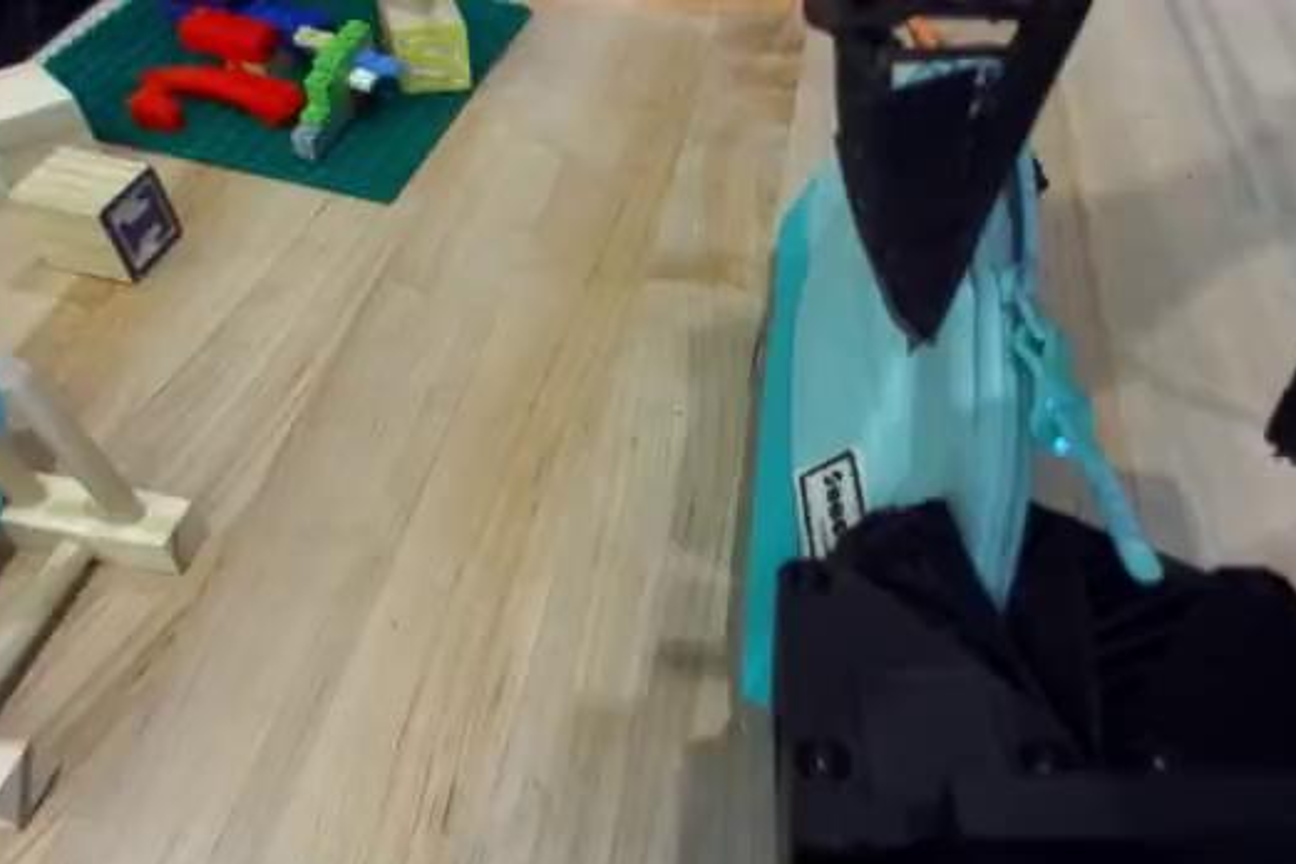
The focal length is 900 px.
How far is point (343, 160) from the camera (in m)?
0.357
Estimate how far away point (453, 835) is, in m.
0.214
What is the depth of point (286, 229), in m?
0.332
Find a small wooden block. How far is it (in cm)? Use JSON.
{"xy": [110, 212], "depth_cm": 28.8}
